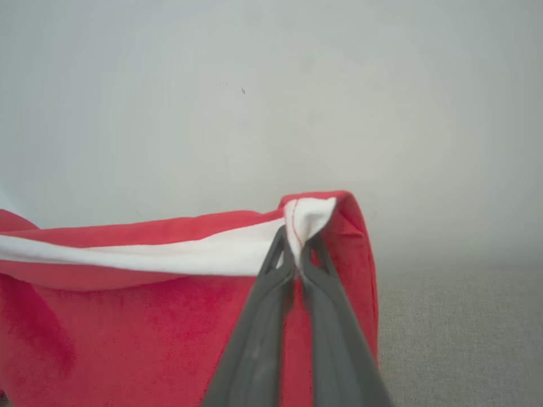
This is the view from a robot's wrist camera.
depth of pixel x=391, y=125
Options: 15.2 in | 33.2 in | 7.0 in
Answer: 15.2 in
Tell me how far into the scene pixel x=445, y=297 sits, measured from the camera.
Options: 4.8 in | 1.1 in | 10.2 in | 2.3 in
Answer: 10.2 in
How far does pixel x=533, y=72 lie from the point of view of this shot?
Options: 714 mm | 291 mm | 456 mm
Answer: 291 mm
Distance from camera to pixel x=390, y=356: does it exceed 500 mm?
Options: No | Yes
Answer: No
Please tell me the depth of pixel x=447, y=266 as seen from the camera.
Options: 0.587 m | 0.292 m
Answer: 0.292 m
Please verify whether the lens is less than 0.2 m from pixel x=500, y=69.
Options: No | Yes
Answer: No
